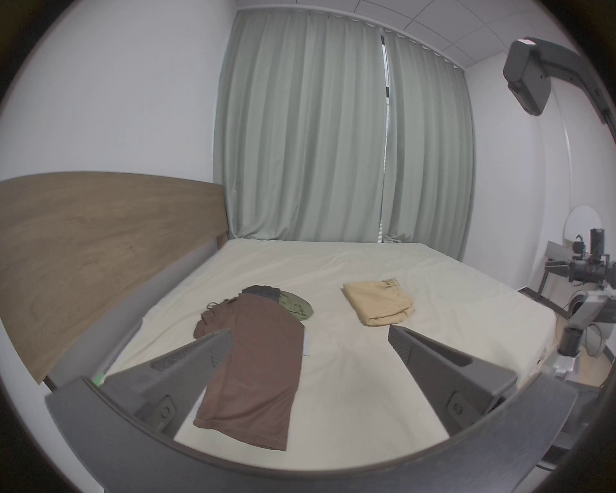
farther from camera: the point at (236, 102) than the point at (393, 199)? no
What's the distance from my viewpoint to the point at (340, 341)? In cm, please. 44.1 centimeters
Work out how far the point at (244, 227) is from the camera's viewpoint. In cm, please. 139.5 centimeters
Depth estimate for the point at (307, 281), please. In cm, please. 76.6 centimeters
